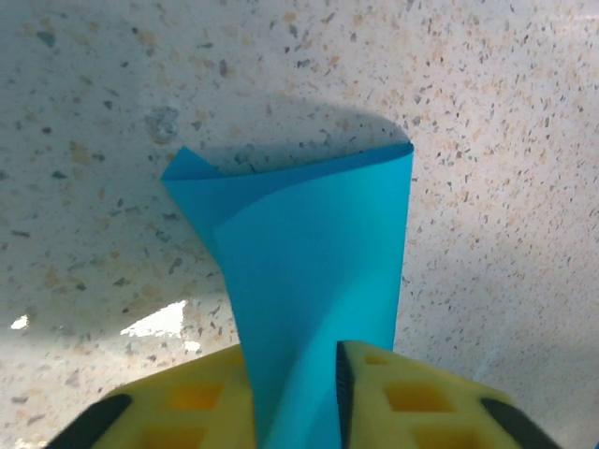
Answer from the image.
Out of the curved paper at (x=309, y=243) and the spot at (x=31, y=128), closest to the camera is the spot at (x=31, y=128).
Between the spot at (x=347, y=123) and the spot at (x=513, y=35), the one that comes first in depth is the spot at (x=347, y=123).
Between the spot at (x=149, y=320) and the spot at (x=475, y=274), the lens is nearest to the spot at (x=149, y=320).
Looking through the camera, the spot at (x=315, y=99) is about 10.2 centimeters away.
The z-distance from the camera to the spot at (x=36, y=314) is 8.5 centimeters.
